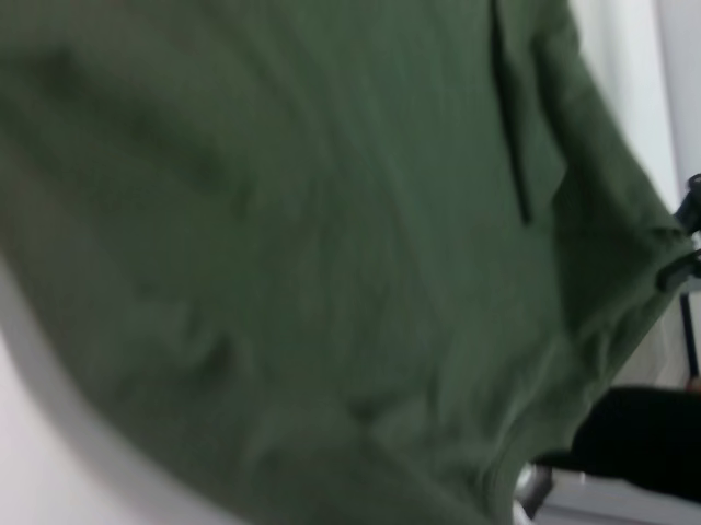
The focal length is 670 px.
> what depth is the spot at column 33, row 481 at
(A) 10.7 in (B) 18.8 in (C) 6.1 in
C
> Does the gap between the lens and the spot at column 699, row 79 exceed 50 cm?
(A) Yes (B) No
A
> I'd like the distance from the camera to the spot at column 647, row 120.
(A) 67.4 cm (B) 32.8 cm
A
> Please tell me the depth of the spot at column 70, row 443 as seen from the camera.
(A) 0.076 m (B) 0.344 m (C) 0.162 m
C
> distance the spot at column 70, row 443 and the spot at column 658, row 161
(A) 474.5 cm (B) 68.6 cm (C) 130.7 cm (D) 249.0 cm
B
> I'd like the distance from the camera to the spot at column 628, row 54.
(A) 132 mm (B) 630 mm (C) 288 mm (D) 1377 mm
B
